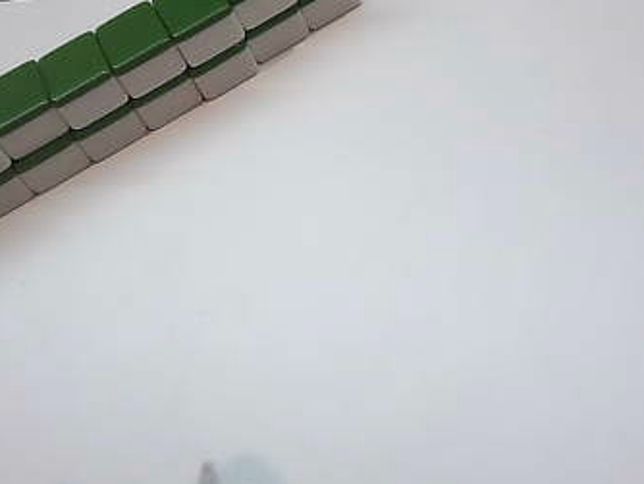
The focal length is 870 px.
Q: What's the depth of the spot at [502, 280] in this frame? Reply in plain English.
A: The spot at [502, 280] is at a depth of 33.2 cm.
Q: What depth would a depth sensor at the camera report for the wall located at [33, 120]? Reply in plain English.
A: The distance from the camera to the wall located at [33, 120] comes out to 42.2 cm.
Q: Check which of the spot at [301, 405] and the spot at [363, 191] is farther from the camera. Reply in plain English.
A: Between the spot at [301, 405] and the spot at [363, 191], the greater distance from the camera belongs to the spot at [363, 191].
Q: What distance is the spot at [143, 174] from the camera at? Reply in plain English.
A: Seen from the camera, the spot at [143, 174] lies at a depth of 43.3 cm.
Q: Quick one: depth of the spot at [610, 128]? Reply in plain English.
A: The distance from the camera to the spot at [610, 128] comes out to 35.7 cm.
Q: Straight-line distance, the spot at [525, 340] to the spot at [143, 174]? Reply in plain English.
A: The distance of the spot at [525, 340] from the spot at [143, 174] is about 21.1 cm.
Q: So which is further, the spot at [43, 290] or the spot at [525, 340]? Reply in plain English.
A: Depth comparison of the spot at [43, 290] and the spot at [525, 340]: the farther is the spot at [43, 290].
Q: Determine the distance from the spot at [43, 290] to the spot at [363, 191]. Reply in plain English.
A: The distance of the spot at [43, 290] from the spot at [363, 191] is about 15.5 cm.
